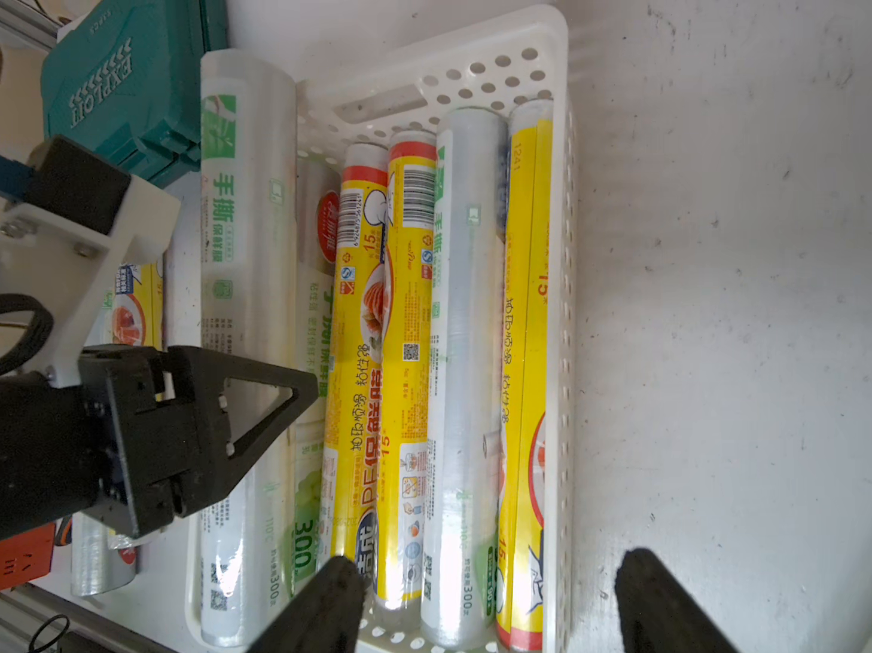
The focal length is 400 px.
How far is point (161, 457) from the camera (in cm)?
17.2
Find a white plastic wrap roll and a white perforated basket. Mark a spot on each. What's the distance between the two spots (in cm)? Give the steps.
White plastic wrap roll: pixel (458, 613), depth ≈ 23.8 cm
White perforated basket: pixel (498, 63), depth ≈ 21.9 cm
Difference across the image ≈ 29.2 cm
Depth difference = 23.8 - 21.9 = 1.9 cm
Straight-line distance = √(difference across the image² + depth difference²) = √(29.2² + 1.9²) = 29.3 cm
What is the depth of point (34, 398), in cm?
15.9
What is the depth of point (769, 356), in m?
0.219
